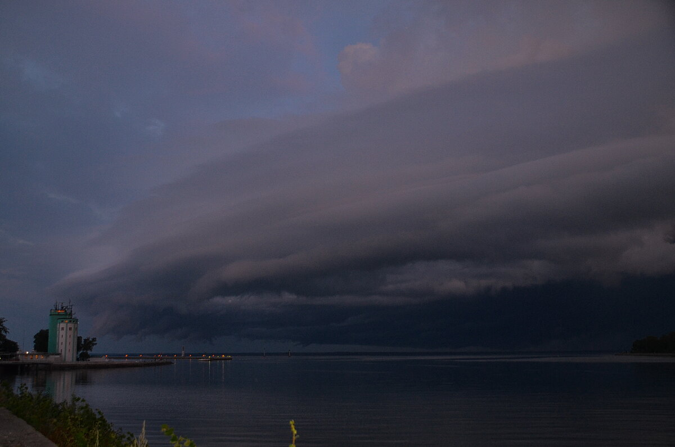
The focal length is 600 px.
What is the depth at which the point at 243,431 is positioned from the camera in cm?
3969

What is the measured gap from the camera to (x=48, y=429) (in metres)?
22.2

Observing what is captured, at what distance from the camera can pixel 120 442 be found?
1897 centimetres

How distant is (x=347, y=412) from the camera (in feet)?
169

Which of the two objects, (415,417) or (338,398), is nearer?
(415,417)

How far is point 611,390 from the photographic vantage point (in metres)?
74.6

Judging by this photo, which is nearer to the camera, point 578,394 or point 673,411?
point 673,411

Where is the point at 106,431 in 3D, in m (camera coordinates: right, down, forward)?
(-8.65, 7.78, 22.53)

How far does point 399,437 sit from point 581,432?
12.2 meters

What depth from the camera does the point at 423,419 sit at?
4572 centimetres

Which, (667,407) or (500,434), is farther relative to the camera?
(667,407)

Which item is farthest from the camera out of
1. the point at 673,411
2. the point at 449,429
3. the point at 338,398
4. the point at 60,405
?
the point at 338,398

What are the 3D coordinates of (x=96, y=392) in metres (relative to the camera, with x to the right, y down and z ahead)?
(-29.75, 20.83, 74.44)

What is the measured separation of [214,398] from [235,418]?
2097cm

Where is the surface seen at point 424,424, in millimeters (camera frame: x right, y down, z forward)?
(6224, 14383, 43188)

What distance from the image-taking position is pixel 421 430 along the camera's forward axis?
131 feet

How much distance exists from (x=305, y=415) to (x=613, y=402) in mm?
31264

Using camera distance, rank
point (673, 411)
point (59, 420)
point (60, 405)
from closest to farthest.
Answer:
point (59, 420), point (60, 405), point (673, 411)

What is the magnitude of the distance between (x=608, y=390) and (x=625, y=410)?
24517 mm

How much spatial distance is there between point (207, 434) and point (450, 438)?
15280 mm

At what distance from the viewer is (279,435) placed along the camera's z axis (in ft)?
125

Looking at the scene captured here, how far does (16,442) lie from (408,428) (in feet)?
90.7

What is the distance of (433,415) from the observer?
48719 millimetres
